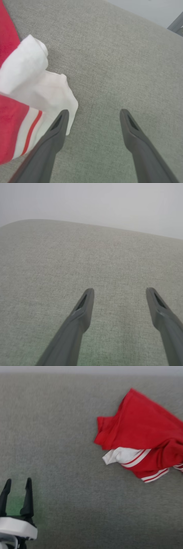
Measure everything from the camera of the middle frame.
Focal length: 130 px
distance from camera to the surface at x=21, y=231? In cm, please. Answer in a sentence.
The surface at x=21, y=231 lies at roughly 34.8 cm from the camera.
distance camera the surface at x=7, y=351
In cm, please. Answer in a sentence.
Relative to the camera, the surface at x=7, y=351 sits at a depth of 14.5 cm.
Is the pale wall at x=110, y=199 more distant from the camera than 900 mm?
No.
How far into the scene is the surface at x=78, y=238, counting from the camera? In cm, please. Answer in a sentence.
Along the camera's viewing axis, the surface at x=78, y=238 is 31.1 cm out.
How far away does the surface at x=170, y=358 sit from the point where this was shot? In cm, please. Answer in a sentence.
From the lens, the surface at x=170, y=358 is about 5.9 cm away.
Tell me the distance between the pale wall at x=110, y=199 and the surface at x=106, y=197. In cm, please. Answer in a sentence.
distance from the pale wall at x=110, y=199 to the surface at x=106, y=197 is roughly 1.6 cm
